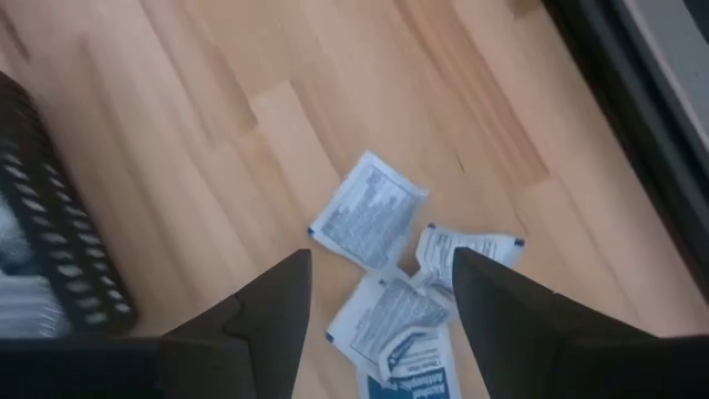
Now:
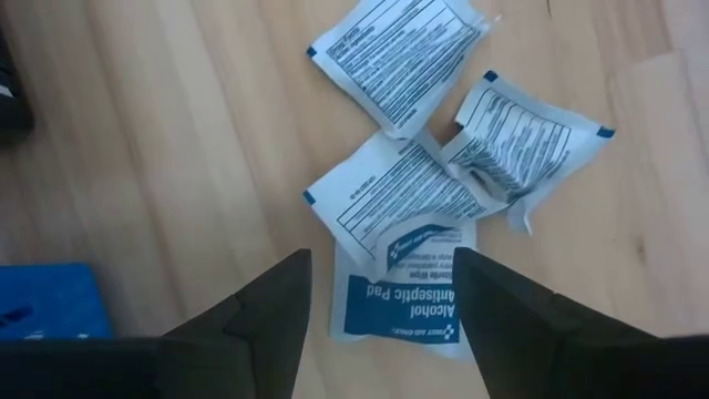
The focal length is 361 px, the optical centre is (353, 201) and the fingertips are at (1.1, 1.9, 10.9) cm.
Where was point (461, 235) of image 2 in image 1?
[438, 334]
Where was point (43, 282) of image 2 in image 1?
out of view
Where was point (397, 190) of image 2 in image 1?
[386, 314]
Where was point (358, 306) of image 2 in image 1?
[377, 397]
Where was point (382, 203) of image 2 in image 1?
[378, 326]
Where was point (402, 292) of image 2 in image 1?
[404, 382]
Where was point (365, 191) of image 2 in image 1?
[365, 320]
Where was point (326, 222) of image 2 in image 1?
[343, 351]
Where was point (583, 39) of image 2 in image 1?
[489, 182]
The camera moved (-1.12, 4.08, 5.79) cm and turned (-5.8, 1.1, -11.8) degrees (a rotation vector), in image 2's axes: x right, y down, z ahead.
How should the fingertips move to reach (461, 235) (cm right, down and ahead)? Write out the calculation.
Match in image 1: (438, 334)
Lens distortion: small
Without the rotation = (438, 334) rotated by (5.8, -1.1, 11.8) degrees = (404, 307)
Shift in y = 307 - 235 = 72 px
Pixels from centre = 307 - 201 = 106 px
Depth = (focal length * move down - pixels from centre * move ahead) / shift = (361 * 4.08 - 106 * 5.79) / 72 = (1472.88 - 613.74) / 72 = 859.14 / 72 = 11.9 cm
Right of the camera = (x - centre x) * depth / focal length = (461 - 353) * 11.9 / 361 = 3.6 cm
Down from the camera = (y - centre y) * depth / focal length = (235 - 201) * 11.9 / 361 = 1.1 cm
From the fingertips = (right, down, depth) - fingertips = (3.6, 1.1, 11.9) - (1.1, 1.9, 10.9) = (2.5, -0.8, 1.0) cm
If I closed now, would that point be between the fingertips? maybe
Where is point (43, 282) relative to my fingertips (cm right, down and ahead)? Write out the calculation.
Match in image 1: out of view, so can't triangulate
Estimated depth ≈ 9.4 cm
Right of the camera = (x - centre x) * depth / focal length = (43 - 353) * 9.4 / 361 = -8.1 cm
Down from the camera = (y - centre y) * depth / focal length = (282 - 201) * 9.4 / 361 = 2.1 cm
From the fingertips = (right, down, depth) - fingertips = (-8.1, 2.1, 9.4) - (1.1, 1.9, 10.9) = (-9.2, 0.2, -1.5) cm
If I closed now, would that point be between the fingertips? no
